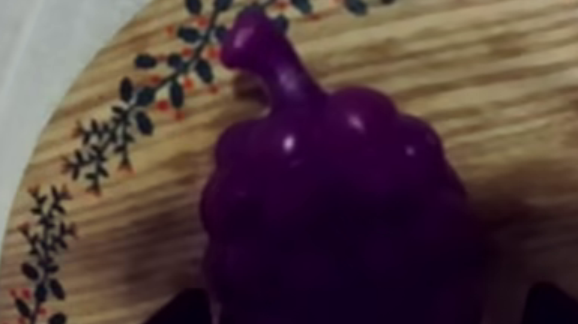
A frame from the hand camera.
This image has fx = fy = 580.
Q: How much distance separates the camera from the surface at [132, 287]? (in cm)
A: 18.7 centimeters
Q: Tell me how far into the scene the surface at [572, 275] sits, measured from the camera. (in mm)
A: 159 millimeters
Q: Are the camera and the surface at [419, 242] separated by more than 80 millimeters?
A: yes
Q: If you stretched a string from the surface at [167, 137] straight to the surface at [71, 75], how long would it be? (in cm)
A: 5.2 centimeters
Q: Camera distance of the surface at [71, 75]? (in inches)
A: 8.0 inches
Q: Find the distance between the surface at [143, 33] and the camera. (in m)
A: 0.183 meters
